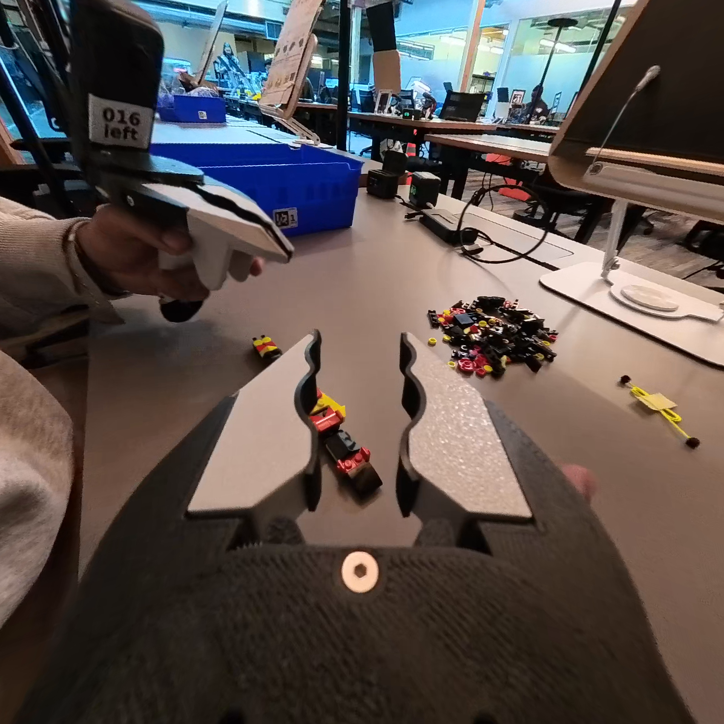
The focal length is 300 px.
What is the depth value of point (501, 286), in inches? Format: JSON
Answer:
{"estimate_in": 16.4}
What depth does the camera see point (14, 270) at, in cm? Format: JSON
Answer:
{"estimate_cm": 24.0}
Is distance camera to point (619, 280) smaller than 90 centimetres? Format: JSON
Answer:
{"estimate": true}
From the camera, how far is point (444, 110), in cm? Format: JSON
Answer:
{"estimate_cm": 295.8}
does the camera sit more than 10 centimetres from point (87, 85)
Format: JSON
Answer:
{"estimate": true}
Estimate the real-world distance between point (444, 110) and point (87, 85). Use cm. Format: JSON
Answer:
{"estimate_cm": 371.4}
